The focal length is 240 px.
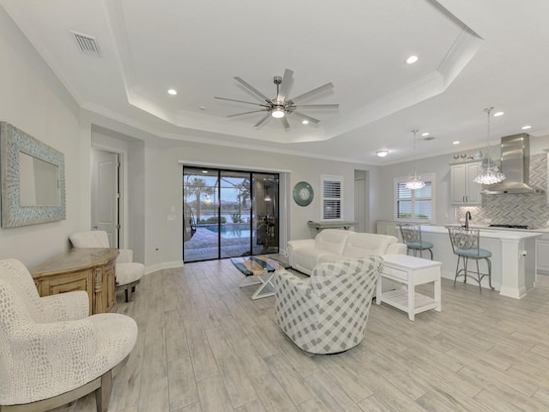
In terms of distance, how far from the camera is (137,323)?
9.50 feet

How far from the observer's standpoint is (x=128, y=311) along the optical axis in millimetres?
3254

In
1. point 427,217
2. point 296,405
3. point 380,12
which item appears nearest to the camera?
point 296,405

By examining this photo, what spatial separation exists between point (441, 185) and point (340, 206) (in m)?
2.90

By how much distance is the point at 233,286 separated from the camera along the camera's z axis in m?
4.17

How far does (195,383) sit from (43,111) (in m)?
3.14

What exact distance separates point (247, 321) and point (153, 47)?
3.41m

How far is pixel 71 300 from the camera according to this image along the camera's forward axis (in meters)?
2.02

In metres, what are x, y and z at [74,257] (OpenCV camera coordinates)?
(-2.25, 0.58, 2.75)

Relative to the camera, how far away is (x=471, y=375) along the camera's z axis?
6.29ft

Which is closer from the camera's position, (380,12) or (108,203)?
(380,12)

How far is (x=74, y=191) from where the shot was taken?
11.5ft

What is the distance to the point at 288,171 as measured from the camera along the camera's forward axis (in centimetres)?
675

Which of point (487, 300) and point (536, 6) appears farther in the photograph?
point (487, 300)

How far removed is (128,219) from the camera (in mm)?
5225

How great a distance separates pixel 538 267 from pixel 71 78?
865 cm

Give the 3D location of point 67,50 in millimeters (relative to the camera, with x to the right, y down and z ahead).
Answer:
(-2102, -1588, 2490)

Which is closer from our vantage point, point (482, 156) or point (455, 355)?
point (455, 355)

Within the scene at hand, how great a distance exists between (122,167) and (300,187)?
4.36 m

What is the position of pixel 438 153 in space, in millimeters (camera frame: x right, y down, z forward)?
(4777, -1534, 6715)

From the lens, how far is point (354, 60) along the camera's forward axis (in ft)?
9.66

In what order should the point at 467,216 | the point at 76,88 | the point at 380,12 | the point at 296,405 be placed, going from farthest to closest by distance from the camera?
the point at 467,216
the point at 76,88
the point at 380,12
the point at 296,405

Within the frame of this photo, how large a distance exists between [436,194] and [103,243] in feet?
26.3
